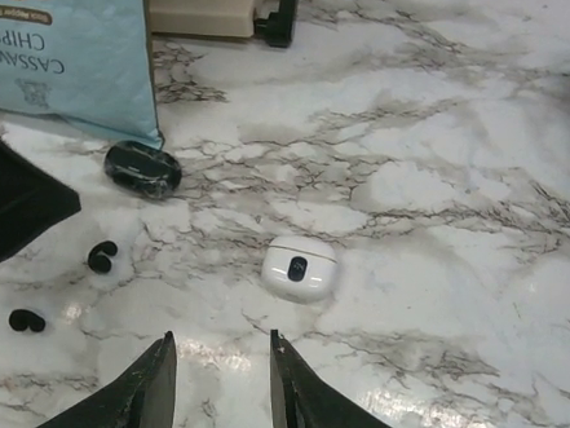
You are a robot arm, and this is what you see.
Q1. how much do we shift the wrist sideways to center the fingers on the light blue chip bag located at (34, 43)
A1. I need to move sideways to line up with the light blue chip bag located at (34, 43), and the move is 5.7 inches to the left.

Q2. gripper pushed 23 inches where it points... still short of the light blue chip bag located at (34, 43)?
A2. no

